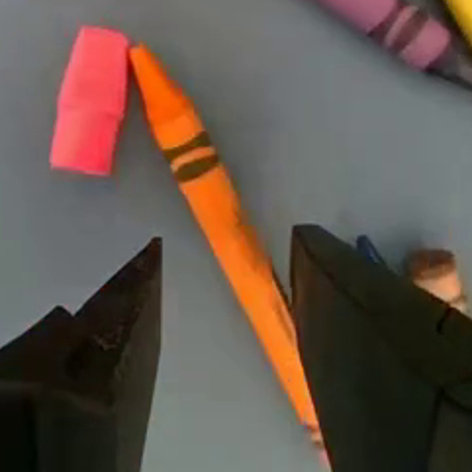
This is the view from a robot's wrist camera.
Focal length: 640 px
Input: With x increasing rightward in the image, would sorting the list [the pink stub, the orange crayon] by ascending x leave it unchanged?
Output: Yes.
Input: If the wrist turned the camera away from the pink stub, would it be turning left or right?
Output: Right.
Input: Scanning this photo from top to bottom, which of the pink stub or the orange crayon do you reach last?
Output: The orange crayon.
